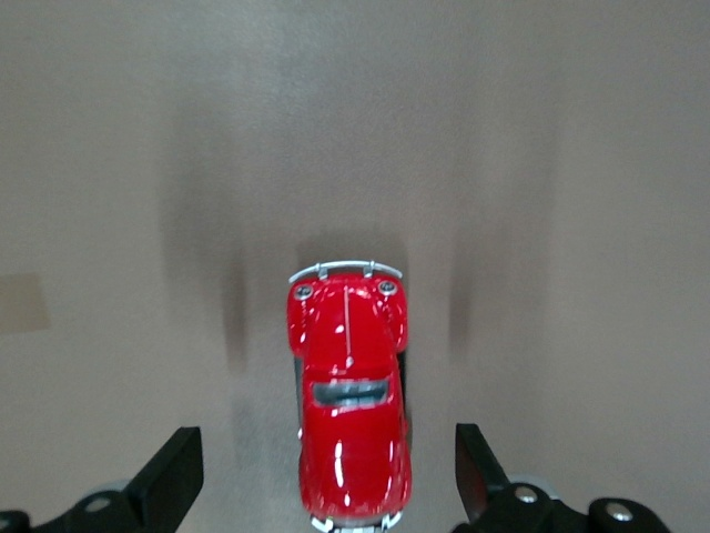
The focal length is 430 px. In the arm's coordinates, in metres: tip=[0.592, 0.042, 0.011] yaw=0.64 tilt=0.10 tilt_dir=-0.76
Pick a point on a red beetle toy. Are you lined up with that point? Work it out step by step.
Red beetle toy: at (351, 400)
Where the gripper would land: (331, 434)
Offset right in the picture ≈ 0.008 m
Offset up in the picture ≈ 0.021 m
Picture right, in the arm's axes = (cos(yaw), sin(yaw)) = (cos(0.64), sin(0.64)) = (0.802, 0.597)
Picture up, in the arm's axes = (-sin(yaw), cos(yaw)) = (-0.597, 0.802)
Move = offset right × picture right + offset up × picture up = 0.008 × (0.802, 0.597) + 0.021 × (-0.597, 0.802) = (-0.006, 0.022) m
New position = tip + move = (0.592, 0.042) + (-0.006, 0.022) = (0.586, 0.064) m
Length of the move = √((-0.006)² + 0.022²) = 0.023 m
Lined up (within 0.02 m)? 0.023 ≥ 0.02, so no
